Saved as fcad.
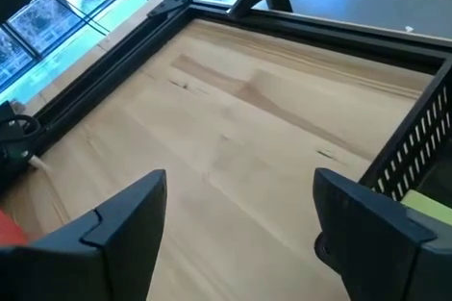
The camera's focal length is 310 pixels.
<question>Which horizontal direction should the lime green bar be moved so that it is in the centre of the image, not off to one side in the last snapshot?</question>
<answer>Left</answer>
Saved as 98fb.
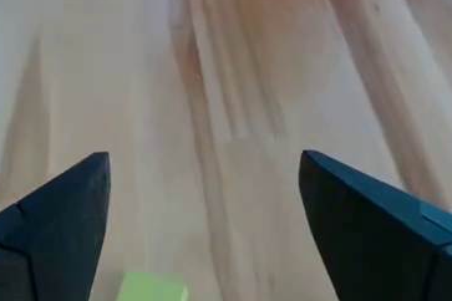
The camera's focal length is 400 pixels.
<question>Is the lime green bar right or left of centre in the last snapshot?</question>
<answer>Left</answer>
